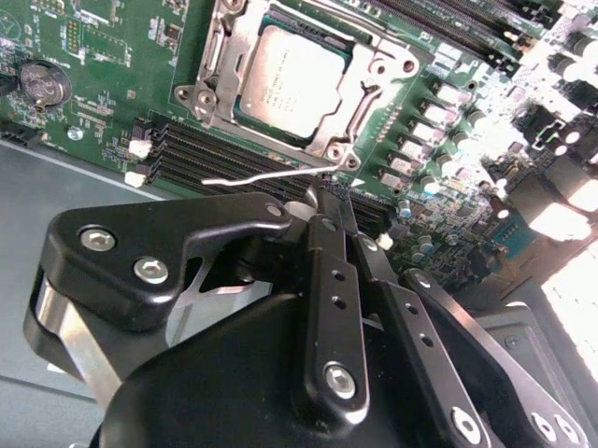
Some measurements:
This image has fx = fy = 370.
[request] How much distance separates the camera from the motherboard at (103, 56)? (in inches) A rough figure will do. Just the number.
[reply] 7
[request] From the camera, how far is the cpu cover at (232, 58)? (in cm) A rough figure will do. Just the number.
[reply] 17
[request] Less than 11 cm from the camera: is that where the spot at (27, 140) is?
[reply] no
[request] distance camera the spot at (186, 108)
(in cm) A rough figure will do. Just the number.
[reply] 19
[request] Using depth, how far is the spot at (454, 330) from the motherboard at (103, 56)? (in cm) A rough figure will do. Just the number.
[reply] 19
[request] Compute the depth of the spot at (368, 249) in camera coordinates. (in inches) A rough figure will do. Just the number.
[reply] 5
